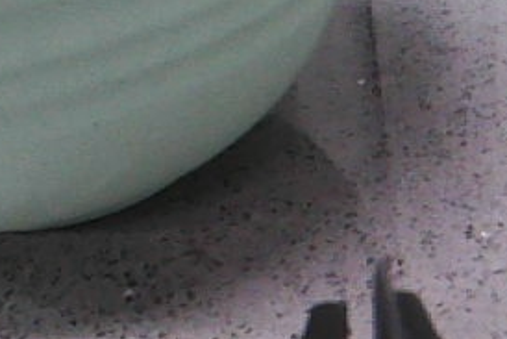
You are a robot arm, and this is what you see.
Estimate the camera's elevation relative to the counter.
The camera is at 14.5 cm.
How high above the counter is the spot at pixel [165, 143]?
Its height is 4.0 cm.
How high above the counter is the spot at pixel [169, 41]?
Its height is 6.8 cm.
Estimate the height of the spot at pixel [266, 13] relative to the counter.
Its height is 6.4 cm.
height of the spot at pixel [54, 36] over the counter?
It's 7.7 cm up.
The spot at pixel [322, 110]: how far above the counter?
It's 0.0 cm up.
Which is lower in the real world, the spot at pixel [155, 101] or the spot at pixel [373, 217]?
It's the spot at pixel [373, 217].
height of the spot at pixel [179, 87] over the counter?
Its height is 5.5 cm.
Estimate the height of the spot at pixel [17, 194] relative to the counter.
Its height is 3.8 cm.
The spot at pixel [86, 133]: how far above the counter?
It's 5.2 cm up.
